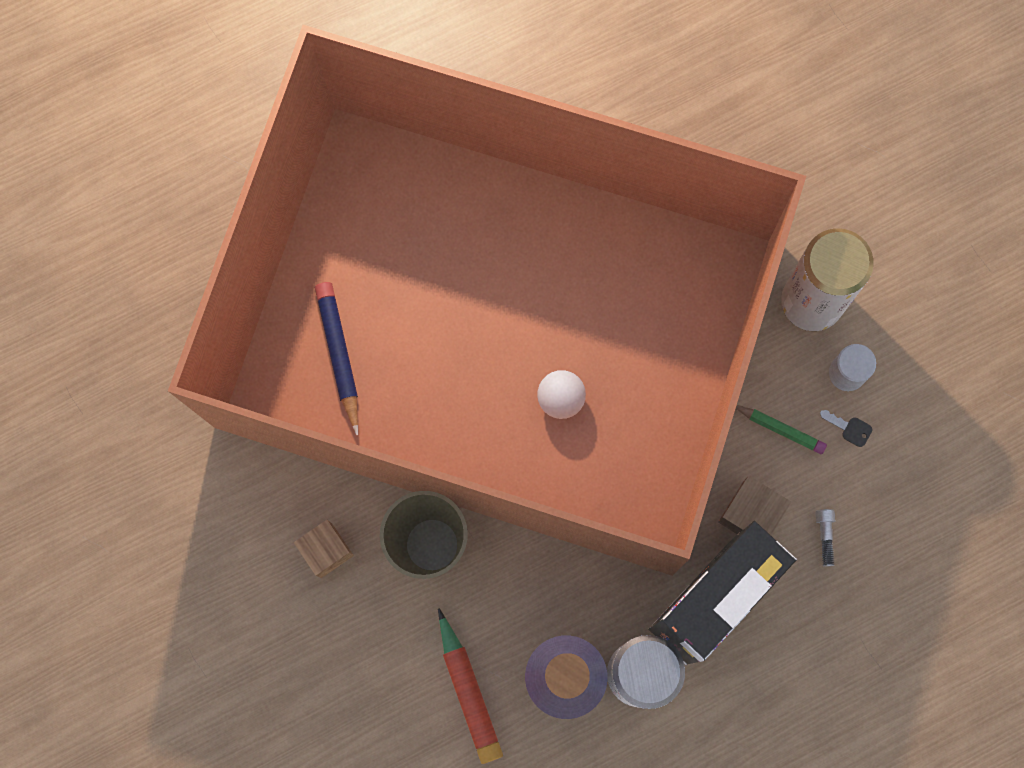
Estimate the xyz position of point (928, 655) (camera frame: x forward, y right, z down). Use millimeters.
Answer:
(1322, 336, 219)

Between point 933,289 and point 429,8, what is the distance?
1.634ft

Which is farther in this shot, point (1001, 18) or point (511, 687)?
point (1001, 18)

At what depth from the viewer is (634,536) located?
1.176m

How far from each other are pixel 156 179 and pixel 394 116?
215 millimetres

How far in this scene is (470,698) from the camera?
4.284ft

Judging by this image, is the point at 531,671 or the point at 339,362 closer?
the point at 531,671

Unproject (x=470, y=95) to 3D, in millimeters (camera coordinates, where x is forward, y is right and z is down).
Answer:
(1273, -32, -224)

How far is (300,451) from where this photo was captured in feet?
4.359

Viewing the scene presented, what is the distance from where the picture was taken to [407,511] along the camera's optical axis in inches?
50.95

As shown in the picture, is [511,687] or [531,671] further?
[511,687]

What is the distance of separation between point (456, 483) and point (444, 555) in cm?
17.1

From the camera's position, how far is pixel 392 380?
137.1 cm

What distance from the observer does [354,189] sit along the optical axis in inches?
55.24

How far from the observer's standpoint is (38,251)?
1403mm

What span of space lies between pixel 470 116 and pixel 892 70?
37.8 cm

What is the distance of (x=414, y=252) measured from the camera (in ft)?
4.565
